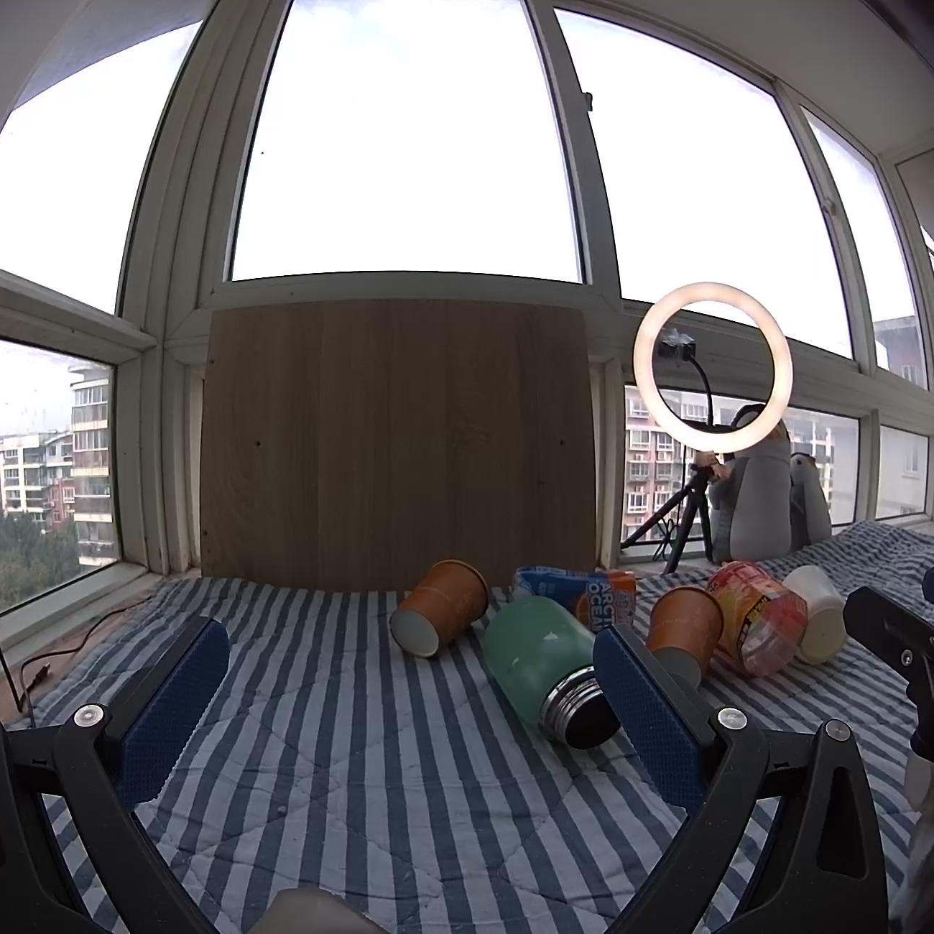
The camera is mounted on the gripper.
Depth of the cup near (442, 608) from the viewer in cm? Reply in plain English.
That's 38.3 centimetres.
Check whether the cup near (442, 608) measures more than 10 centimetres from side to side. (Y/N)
N
